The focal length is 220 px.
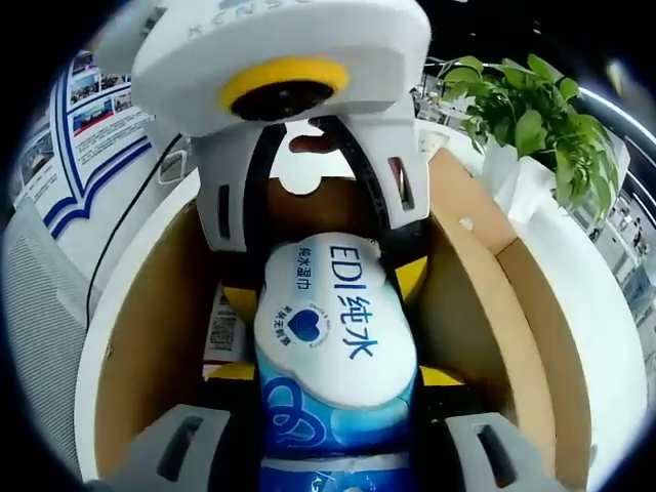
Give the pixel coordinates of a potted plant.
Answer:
(524, 113)

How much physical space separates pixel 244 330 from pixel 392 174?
0.403 ft

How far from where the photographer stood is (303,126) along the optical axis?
0.643 meters

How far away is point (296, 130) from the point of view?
1.962 ft

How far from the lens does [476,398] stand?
0.201 ft

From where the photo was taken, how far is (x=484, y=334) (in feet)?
0.234

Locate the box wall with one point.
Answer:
(144, 338)

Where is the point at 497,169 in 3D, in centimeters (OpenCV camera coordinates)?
(28.6, -16.9, 28.4)

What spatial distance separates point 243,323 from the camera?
0.127m

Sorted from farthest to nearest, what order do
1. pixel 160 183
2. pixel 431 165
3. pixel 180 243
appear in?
pixel 160 183, pixel 431 165, pixel 180 243

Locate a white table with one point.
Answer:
(605,338)

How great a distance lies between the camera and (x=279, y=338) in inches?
3.46

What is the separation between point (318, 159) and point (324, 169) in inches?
2.27

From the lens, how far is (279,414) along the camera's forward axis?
7.1 centimetres

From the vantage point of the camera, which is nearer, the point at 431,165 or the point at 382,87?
the point at 382,87

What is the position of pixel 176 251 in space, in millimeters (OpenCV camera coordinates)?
(-99, -7, 106)

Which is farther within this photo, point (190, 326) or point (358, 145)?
point (190, 326)

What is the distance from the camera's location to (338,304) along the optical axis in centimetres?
10.3

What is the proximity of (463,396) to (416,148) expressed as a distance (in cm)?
10.8

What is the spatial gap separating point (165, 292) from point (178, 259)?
0.076 feet
